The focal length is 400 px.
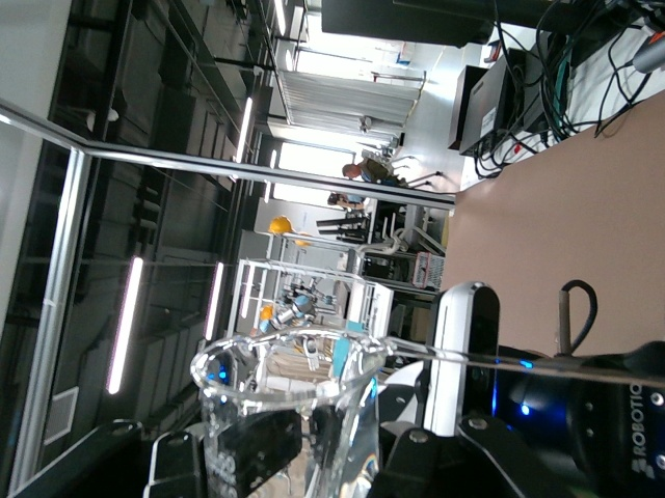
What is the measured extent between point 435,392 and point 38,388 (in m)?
1.400

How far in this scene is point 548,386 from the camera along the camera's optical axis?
0.146 m

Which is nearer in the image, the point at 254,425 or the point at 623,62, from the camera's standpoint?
the point at 254,425

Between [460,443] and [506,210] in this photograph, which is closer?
[460,443]

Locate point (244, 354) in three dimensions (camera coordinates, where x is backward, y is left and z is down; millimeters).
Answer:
(-129, 29, 33)

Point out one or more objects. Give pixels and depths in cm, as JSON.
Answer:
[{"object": "cup", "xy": [296, 410], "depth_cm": 9.8}]

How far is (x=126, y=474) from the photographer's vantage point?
0.095m

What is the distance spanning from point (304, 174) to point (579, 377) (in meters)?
1.113

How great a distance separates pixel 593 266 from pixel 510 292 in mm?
237

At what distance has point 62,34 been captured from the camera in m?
2.383

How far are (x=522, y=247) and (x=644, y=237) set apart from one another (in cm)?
29.4

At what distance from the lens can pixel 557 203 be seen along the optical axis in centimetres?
65.7

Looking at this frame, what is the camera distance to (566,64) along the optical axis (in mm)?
671

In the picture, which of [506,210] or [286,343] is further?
[506,210]

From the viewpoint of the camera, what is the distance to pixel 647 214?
463 mm

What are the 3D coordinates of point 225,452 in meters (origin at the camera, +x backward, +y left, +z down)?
(-0.094, 0.026, 0.048)

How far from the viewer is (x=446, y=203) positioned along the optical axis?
1232mm

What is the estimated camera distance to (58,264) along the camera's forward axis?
1.188 m
